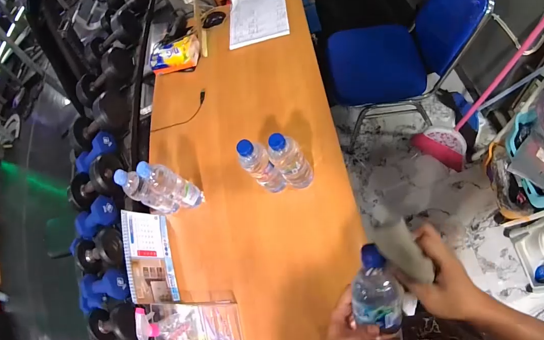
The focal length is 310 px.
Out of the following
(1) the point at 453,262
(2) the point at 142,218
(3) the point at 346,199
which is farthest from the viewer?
(2) the point at 142,218

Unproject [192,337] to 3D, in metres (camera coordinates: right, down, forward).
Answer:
(-0.248, 0.453, 0.763)

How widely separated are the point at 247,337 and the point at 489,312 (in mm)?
619

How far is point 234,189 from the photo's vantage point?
2.817ft

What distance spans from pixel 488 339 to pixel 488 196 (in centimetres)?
135.4

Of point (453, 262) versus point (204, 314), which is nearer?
point (453, 262)

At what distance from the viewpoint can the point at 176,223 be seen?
0.890m

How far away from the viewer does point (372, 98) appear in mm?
1238

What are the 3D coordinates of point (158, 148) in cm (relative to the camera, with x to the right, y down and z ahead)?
(-38.5, -6.2, 100.7)

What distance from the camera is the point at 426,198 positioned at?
1460 mm

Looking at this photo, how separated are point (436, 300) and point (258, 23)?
3.499 feet

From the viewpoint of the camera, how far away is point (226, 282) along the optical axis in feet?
2.561

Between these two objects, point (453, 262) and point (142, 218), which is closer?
point (453, 262)

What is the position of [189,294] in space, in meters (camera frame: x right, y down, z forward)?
(-0.247, 0.340, 0.806)

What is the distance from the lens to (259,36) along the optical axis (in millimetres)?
1040

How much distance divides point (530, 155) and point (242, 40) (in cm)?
115.9

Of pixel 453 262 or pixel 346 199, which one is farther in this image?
pixel 346 199

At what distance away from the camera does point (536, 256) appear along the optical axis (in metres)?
1.129

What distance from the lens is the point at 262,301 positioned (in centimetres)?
73.4

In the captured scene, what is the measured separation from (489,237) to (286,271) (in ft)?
3.852

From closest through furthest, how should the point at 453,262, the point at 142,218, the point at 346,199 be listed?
the point at 453,262, the point at 346,199, the point at 142,218

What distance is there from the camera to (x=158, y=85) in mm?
1121

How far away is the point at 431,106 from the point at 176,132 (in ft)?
4.561
